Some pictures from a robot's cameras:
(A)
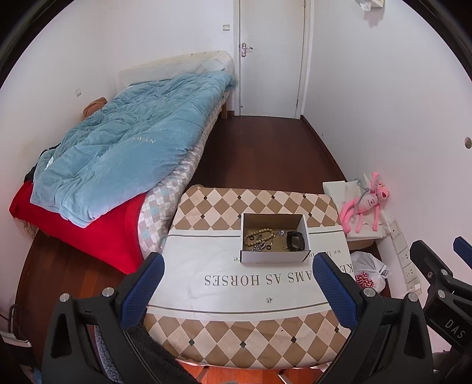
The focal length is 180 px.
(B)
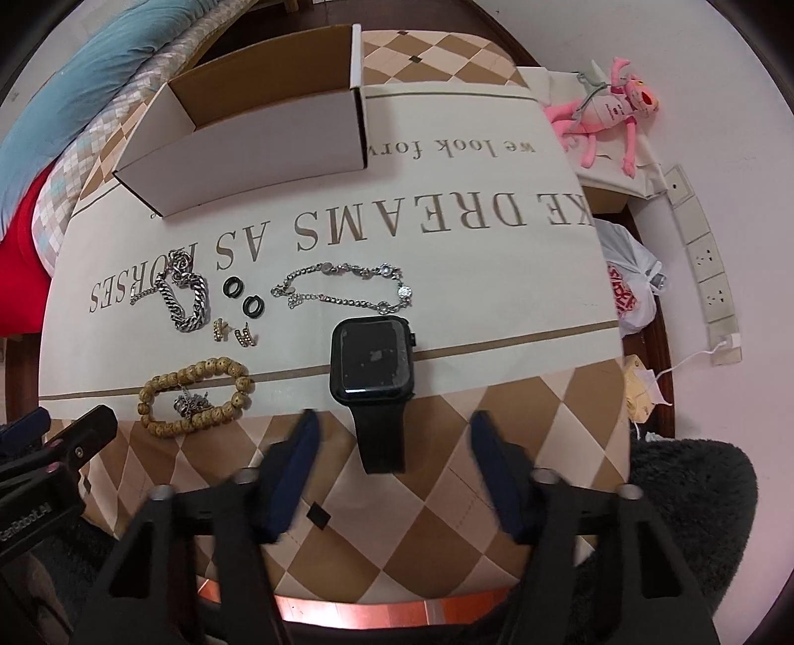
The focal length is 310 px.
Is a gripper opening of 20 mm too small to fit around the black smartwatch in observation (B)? yes
